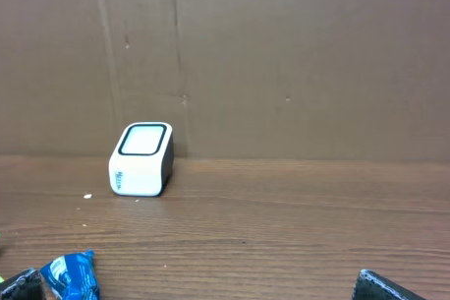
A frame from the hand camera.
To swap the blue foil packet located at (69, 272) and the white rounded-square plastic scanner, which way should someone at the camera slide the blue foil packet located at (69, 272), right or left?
right
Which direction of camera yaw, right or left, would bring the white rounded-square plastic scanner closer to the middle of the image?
left
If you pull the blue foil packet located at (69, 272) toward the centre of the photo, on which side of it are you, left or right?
right
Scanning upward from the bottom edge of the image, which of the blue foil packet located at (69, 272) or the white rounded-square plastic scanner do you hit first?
the blue foil packet
